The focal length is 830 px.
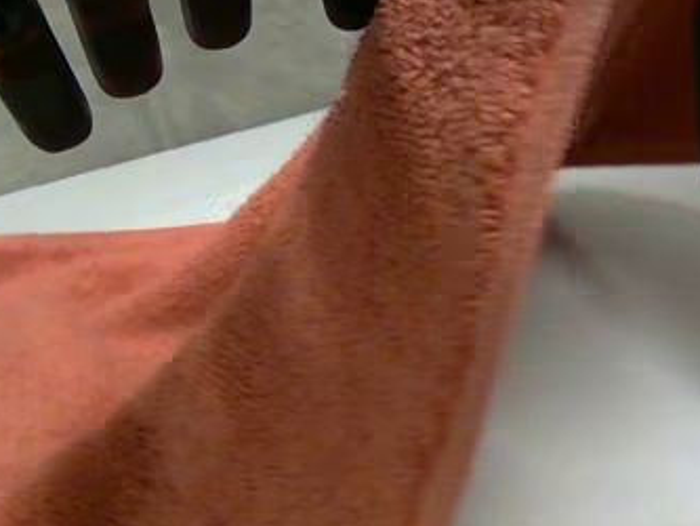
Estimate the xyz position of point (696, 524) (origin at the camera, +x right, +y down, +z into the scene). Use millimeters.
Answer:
(116, 87, 265)

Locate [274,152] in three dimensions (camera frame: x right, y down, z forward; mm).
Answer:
(-55, -80, 620)

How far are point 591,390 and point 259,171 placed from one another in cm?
32.6

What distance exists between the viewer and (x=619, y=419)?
0.313 metres

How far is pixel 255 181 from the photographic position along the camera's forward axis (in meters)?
0.574

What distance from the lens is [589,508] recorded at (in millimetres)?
278

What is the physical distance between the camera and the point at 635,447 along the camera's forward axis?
29.9 cm

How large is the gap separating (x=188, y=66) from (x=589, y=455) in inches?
18.28

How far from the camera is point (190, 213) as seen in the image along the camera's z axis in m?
0.542

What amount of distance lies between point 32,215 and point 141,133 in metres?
0.114

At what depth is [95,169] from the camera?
64.7 centimetres

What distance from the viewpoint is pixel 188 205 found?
0.554m

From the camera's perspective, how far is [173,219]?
53.6cm

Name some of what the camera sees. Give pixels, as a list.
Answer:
- towel (122, 497)
